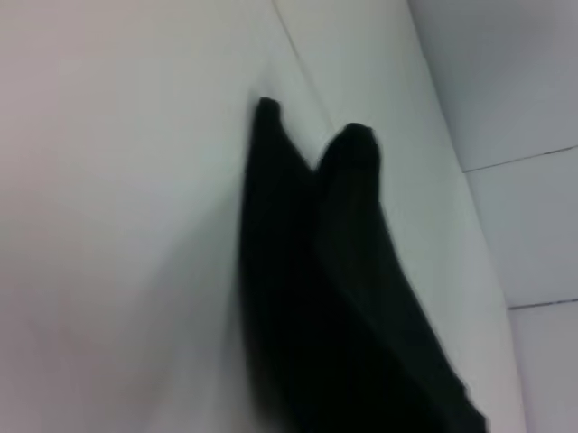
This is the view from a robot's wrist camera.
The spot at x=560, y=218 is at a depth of 106 centimetres.
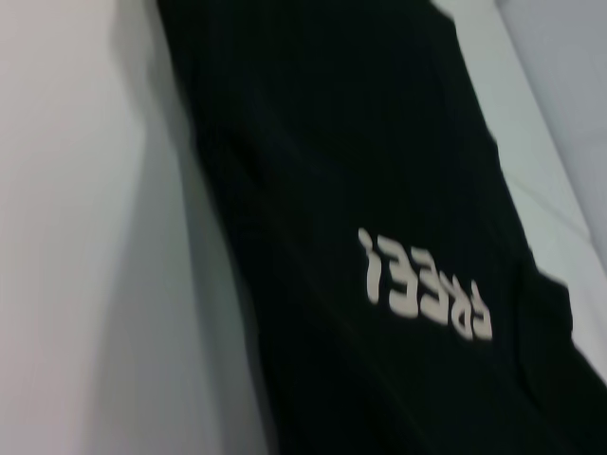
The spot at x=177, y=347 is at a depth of 22 centimetres.
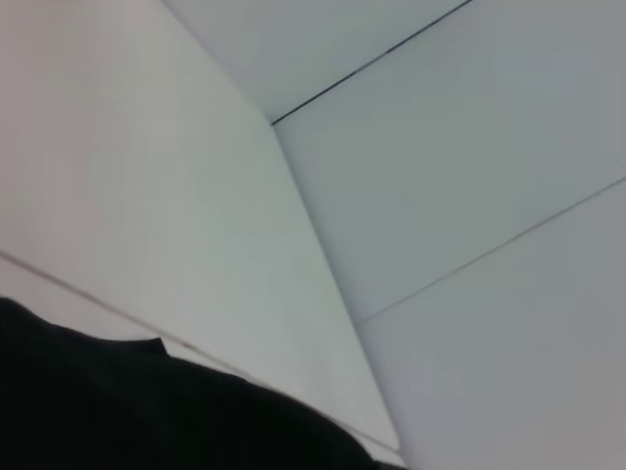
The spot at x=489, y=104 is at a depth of 108 centimetres.
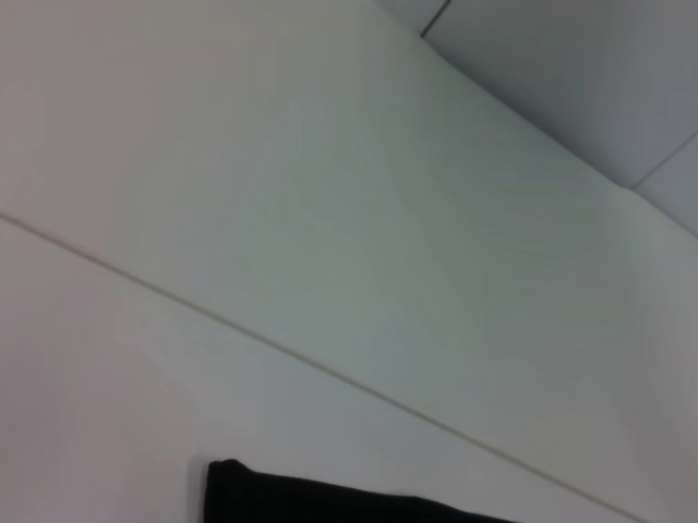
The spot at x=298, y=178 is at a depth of 45 centimetres.
